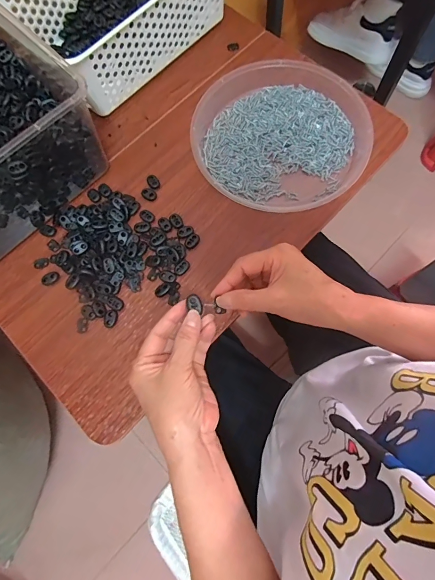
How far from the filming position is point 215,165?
0.472 meters

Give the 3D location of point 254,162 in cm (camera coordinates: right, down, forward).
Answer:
(5.1, -17.7, 46.8)

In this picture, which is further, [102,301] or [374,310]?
[102,301]

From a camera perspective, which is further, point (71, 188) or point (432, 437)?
point (71, 188)

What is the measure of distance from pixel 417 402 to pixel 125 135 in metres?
0.490

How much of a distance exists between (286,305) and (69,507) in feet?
3.008

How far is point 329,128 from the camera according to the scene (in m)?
0.467

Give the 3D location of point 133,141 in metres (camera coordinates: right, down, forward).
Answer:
(-0.124, -0.223, 0.505)

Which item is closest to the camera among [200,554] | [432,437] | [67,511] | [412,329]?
[432,437]

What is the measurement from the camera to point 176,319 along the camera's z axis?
1.144ft

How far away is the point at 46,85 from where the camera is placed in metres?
0.456

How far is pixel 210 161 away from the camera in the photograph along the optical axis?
1.551ft

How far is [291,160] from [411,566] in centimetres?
42.2

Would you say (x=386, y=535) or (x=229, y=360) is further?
(x=229, y=360)

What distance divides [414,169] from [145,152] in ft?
3.113

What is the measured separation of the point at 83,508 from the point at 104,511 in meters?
0.052

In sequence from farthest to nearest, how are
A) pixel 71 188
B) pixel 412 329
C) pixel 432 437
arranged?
pixel 71 188 → pixel 412 329 → pixel 432 437

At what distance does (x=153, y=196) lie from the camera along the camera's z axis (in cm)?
47.1

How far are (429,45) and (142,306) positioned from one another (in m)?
1.449

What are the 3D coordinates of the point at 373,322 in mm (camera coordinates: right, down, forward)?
(146, 29, 327)

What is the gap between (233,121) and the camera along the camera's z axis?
48.9 cm

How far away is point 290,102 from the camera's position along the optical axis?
485mm

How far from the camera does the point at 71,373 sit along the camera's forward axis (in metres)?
0.430
